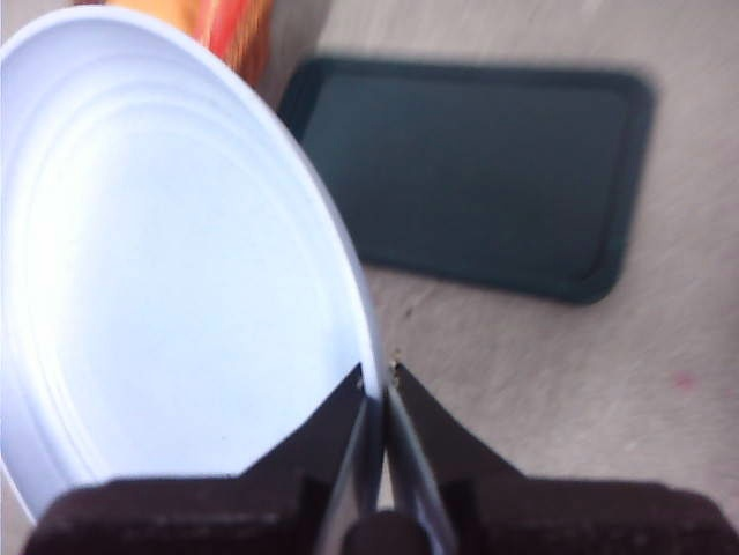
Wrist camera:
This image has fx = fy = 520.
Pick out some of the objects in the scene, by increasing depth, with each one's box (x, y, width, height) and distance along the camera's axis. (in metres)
- dark green tray: [279, 59, 373, 244], 0.350 m
- orange bag: [75, 0, 198, 86], 0.386 m

